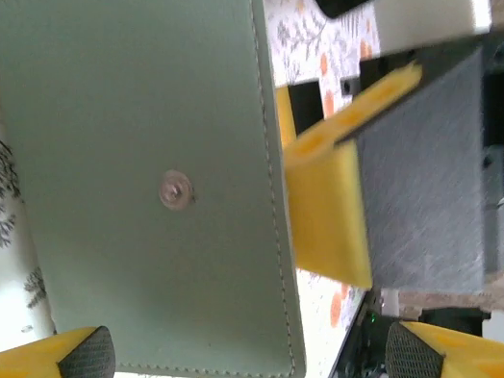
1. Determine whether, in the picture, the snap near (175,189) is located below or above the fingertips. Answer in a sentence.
In the picture, the snap near (175,189) is above the fingertips.
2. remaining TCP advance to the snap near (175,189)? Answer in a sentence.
Ignoring sideways offset, the snap near (175,189) is ahead of the fingertips along the gripper's pointing direction by 0.014 metres.
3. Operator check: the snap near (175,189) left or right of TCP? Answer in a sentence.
With the gripper as reference, the snap near (175,189) sits to the left.
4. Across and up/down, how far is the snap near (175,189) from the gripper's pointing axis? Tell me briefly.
You'd move 0.019 metres to the left and 0.035 metres up.
